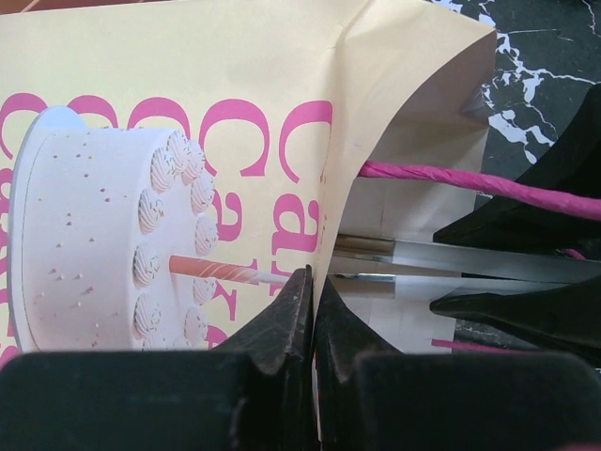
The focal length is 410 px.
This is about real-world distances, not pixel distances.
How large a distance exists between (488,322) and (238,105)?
15.5cm

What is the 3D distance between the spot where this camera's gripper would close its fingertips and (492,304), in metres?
0.08

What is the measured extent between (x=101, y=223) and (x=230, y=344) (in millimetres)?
89

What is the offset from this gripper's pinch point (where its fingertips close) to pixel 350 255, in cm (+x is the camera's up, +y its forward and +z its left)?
(0.3, 9.2, -2.6)

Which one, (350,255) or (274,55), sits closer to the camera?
(274,55)

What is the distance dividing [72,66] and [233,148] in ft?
0.31

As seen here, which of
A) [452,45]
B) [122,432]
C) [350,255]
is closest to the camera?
[122,432]

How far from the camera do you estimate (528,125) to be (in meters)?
0.26

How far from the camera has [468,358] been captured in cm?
3.3

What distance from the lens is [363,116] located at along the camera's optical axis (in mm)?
133

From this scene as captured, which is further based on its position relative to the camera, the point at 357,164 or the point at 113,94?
the point at 113,94

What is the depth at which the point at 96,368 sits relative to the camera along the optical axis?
0.111 feet

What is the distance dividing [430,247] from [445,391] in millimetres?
209

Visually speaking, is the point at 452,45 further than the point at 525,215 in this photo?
No

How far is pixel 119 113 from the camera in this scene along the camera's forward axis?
19.4cm

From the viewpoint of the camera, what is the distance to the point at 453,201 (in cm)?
25.0

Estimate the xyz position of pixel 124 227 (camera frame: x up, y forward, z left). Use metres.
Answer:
(-0.001, 0.144, 0.061)

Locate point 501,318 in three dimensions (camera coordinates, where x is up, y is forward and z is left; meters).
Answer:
(-0.039, 0.164, -0.083)

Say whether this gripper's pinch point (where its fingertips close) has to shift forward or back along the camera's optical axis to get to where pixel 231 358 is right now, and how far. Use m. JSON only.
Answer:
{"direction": "back", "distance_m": 0.114}

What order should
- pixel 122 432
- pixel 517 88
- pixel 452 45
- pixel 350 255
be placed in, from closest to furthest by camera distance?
pixel 122 432, pixel 452 45, pixel 350 255, pixel 517 88

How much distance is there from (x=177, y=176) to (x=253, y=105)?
0.154ft

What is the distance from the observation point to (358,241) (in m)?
0.24

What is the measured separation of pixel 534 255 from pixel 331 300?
0.497 ft

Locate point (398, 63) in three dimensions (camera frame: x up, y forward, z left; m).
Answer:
(0.054, 0.133, -0.033)

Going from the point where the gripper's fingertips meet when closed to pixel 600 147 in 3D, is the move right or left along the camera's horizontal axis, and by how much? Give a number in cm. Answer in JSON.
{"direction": "right", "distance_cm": 8.9}

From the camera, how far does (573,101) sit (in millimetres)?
260

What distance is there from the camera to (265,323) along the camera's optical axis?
0.09 m
